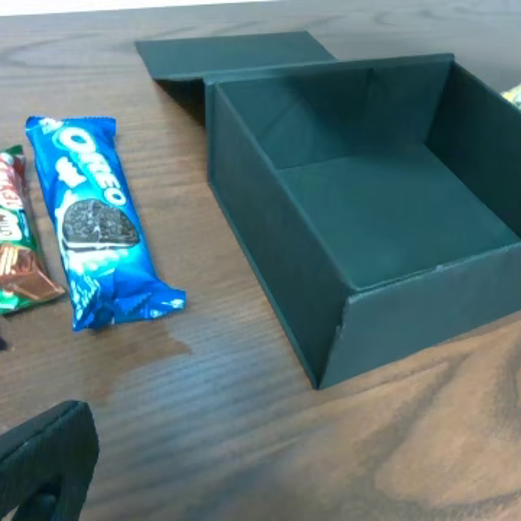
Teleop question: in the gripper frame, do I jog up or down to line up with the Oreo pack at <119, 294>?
down
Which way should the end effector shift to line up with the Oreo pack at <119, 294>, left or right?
left
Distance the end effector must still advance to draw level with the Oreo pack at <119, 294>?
13.3 centimetres
